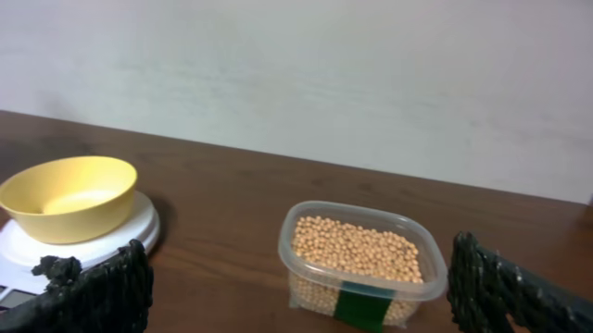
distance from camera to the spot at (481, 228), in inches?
About 18.7 inches
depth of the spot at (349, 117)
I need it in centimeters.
About 59.6 centimeters
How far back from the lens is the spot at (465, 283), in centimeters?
About 8.1 centimeters
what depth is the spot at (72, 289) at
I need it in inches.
About 2.7 inches
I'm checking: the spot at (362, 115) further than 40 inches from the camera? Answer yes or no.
No
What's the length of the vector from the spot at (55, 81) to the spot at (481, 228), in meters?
About 0.864 meters
